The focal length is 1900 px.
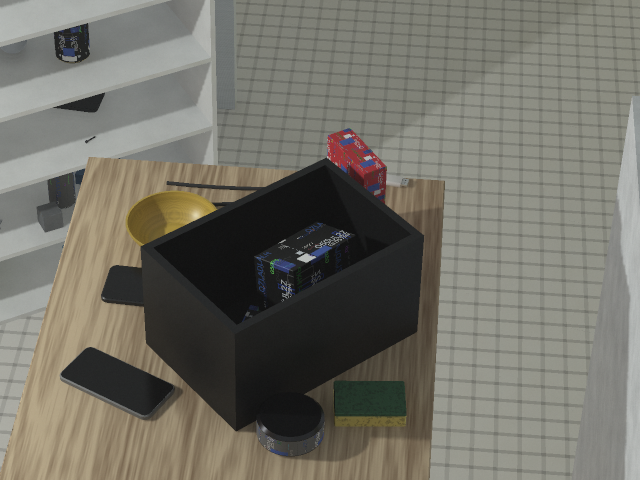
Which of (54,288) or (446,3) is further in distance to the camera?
(446,3)

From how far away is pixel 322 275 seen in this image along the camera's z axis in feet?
7.94

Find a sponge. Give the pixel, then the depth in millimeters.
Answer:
[369,403], 2398 millimeters

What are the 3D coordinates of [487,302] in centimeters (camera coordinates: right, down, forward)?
(34.3, 12.8, 388.6)

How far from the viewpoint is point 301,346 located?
2.38 meters

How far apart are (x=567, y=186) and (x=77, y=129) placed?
111.4 cm

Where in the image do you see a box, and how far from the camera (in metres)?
[302,262], 2.391 metres

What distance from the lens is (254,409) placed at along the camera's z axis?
239.1cm

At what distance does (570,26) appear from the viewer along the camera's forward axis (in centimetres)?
464.2

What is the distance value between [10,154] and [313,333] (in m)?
1.45

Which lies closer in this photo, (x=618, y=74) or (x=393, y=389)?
(x=393, y=389)

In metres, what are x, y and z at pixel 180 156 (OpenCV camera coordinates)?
(-0.290, -0.173, 3.948)

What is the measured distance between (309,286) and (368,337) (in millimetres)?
119

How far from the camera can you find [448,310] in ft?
12.68

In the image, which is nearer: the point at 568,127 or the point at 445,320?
the point at 445,320

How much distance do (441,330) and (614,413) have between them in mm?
1222

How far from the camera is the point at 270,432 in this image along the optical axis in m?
2.34

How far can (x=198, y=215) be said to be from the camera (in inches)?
105.53

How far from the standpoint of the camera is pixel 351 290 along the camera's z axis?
2.39 metres
